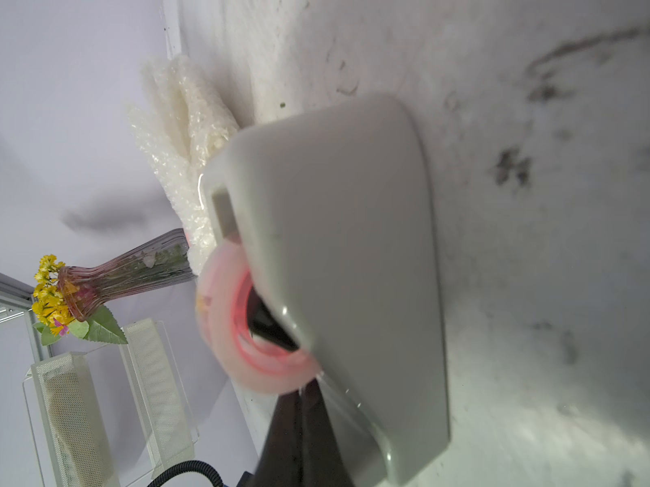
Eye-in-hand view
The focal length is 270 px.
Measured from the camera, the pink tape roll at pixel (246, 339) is 3.1 in away.
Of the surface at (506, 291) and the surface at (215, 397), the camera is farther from the surface at (215, 397).
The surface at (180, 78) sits 6.9 in from the camera.
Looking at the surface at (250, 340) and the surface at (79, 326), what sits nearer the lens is the surface at (250, 340).
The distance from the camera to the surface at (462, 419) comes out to 3.9 in.
